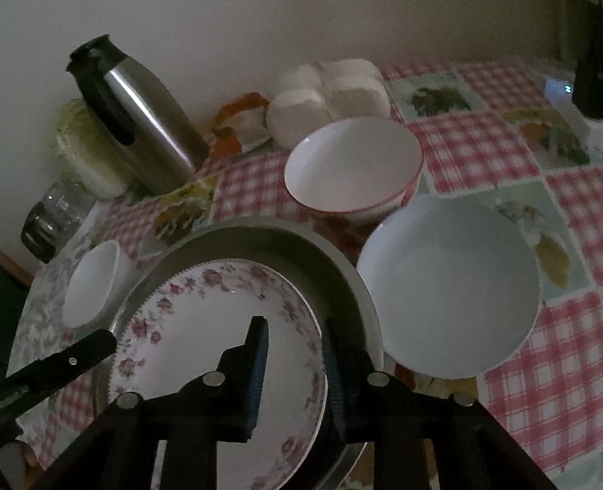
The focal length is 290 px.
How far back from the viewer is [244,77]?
17.97 inches

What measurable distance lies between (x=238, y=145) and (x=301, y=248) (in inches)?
9.09

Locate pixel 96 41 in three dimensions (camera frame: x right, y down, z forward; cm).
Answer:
(-27.3, -27.9, 23.7)

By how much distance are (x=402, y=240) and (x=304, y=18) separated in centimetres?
42.1

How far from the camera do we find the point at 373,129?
0.766 feet

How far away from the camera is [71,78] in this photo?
391 mm

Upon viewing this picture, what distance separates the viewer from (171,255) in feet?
0.786

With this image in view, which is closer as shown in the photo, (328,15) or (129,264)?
(129,264)

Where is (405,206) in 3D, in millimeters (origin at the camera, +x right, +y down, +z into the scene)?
(70, -25, 181)

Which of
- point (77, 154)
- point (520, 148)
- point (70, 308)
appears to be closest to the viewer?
point (520, 148)

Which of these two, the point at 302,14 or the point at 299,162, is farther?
the point at 302,14

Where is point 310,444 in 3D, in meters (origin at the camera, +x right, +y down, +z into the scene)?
(0.005, 0.096, 0.114)

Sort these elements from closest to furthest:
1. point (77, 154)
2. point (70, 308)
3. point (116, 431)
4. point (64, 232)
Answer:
point (116, 431) → point (70, 308) → point (77, 154) → point (64, 232)

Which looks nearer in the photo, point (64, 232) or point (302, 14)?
point (302, 14)

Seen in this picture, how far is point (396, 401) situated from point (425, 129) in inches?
12.14

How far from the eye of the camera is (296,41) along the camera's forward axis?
40.3 centimetres

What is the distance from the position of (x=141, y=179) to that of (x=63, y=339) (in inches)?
11.64

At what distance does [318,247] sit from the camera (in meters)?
0.186

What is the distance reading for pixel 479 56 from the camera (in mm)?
376

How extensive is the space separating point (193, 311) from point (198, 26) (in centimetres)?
46.9

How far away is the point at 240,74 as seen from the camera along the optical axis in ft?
1.481

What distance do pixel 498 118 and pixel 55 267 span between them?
843 mm

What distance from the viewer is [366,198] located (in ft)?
0.678
